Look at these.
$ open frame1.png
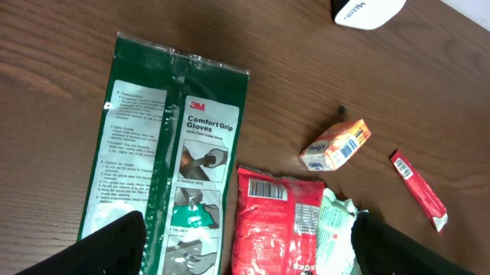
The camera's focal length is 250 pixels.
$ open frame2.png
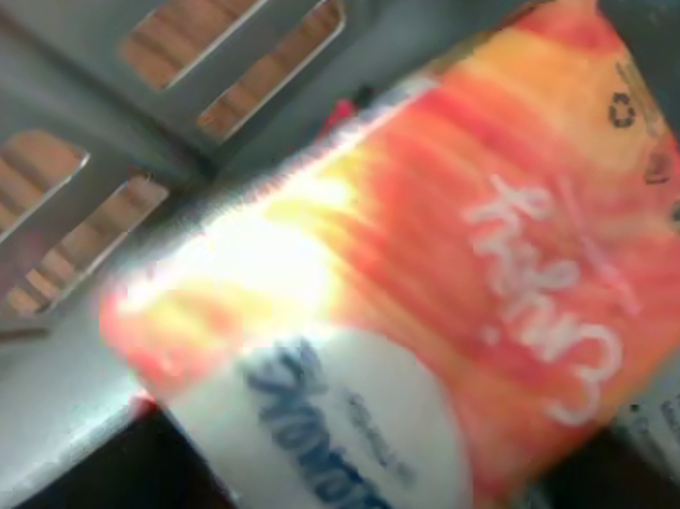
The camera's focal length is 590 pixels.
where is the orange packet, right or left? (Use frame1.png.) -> Right
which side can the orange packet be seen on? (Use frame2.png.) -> Right
